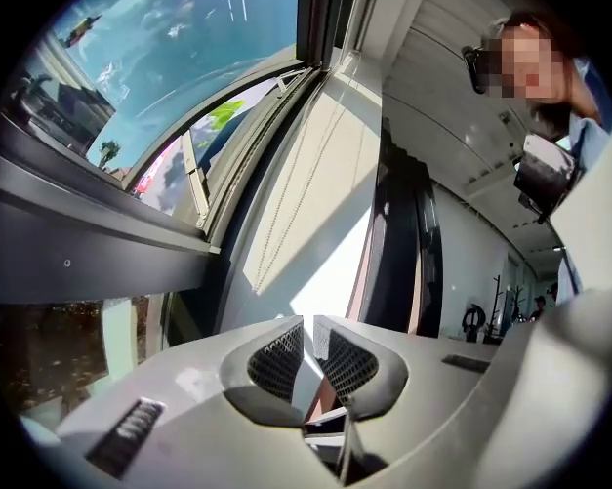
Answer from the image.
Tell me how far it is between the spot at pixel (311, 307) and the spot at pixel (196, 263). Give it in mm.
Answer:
228 mm
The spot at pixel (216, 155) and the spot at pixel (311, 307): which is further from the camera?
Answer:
The spot at pixel (216, 155)
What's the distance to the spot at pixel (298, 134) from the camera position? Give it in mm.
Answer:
353 mm
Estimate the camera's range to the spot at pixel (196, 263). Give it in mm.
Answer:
212 mm
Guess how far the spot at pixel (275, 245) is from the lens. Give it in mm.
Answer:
301 mm
